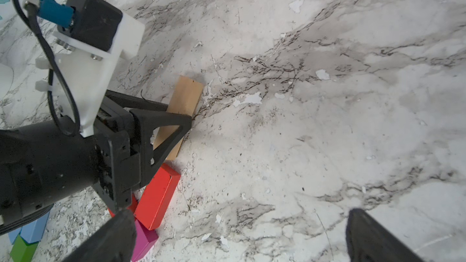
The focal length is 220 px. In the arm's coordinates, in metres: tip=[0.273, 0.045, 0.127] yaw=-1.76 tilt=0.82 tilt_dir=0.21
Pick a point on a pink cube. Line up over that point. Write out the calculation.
Pink cube: at (144, 239)
Where the gripper would land: (286, 192)
Error right in the picture ~ -0.152 m
Error up in the picture ~ -0.050 m
Picture right, in the arm's axes = (cos(yaw), sin(yaw)) = (cos(-1.76), sin(-1.76)) = (-0.188, -0.982)
Picture up, in the arm's axes = (-sin(yaw), cos(yaw)) = (0.982, -0.188)
Move = error right * picture right + error up * picture up = -0.152 * (-0.188, -0.982) + (-0.050) * (0.982, -0.188) = (-0.021, 0.159) m
Target = tip + move = (0.273, 0.045) + (-0.021, 0.159) = (0.252, 0.204) m
Length of the move = sqrt((-0.021)**2 + 0.159**2) = 0.160 m
Already lined up (within 0.02 m)? 0.160 >= 0.02, so no
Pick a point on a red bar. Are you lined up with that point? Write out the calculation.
Red bar: at (157, 196)
Where the gripper would land: (286, 192)
Error right in the picture ~ -0.138 m
Error up in the picture ~ -0.008 m
Picture right, in the arm's axes = (cos(yaw), sin(yaw)) = (cos(-1.76), sin(-1.76)) = (-0.188, -0.982)
Picture up, in the arm's axes = (-sin(yaw), cos(yaw)) = (0.982, -0.188)
Move = error right * picture right + error up * picture up = -0.138 * (-0.188, -0.982) + (-0.008) * (0.982, -0.188) = (0.018, 0.137) m
Target = tip + move = (0.273, 0.045) + (0.018, 0.137) = (0.291, 0.182) m
Length of the move = sqrt(0.018**2 + 0.137**2) = 0.138 m
Lined up (within 0.02 m)? 0.138 >= 0.02, so no
